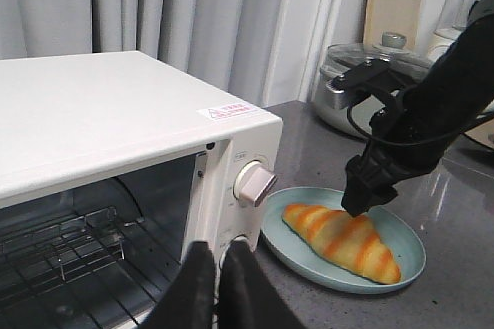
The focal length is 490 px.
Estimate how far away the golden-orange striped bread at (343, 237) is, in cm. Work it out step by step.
Actual size ≈ 13.9 cm
Opposite edges: (284, 210), (394, 260)
Size in the image = √((394 − 284)² + (260 − 210)²) = 121 px
Distance = focal length × actual size / size in the image = 490 × 13.9 / 121 = 56.3 cm
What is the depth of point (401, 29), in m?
1.213
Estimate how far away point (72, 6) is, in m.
0.671
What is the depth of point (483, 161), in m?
0.885
